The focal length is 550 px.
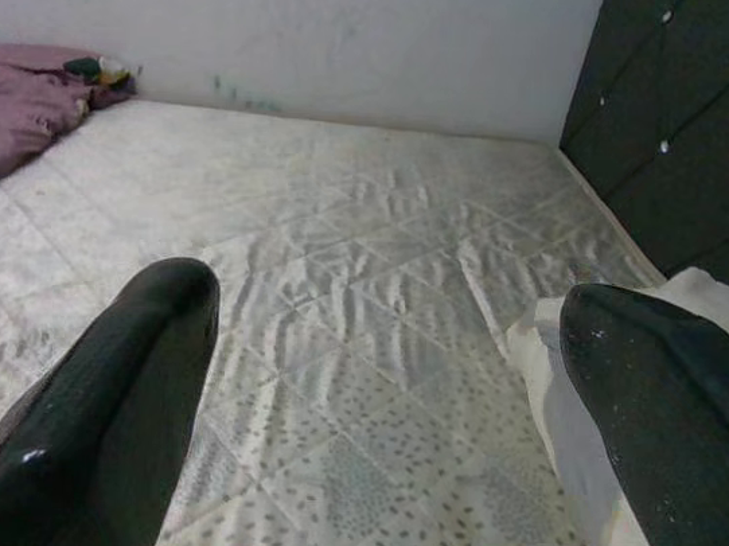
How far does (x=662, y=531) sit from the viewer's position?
74mm

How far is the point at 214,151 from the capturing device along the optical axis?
1.096 meters

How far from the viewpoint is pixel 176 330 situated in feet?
0.264

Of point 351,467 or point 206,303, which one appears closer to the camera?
point 206,303

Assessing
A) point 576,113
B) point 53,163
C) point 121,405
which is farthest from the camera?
point 576,113

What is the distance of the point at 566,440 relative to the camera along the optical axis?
500mm

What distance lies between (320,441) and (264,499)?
0.266ft

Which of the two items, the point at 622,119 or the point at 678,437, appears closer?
the point at 678,437

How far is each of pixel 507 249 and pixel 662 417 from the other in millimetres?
853

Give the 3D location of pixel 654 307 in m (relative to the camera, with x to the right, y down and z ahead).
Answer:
(0.046, 0.005, 0.087)

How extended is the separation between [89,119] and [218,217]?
51.0cm

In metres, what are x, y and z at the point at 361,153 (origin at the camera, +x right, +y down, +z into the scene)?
(-0.008, -0.252, 1.160)

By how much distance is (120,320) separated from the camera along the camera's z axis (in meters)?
0.075

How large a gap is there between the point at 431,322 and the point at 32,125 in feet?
2.781

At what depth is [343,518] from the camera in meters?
0.481

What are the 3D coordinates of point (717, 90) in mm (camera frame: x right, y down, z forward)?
(511, -264, 795)

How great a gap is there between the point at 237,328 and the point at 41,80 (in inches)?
34.27

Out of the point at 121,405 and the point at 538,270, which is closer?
the point at 121,405

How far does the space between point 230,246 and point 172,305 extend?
29.69 inches

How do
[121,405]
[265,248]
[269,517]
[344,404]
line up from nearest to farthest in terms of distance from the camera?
[121,405] < [269,517] < [344,404] < [265,248]

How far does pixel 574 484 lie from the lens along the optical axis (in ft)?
1.546

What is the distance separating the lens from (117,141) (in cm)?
108.1

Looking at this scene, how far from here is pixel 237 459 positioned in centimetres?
51.7
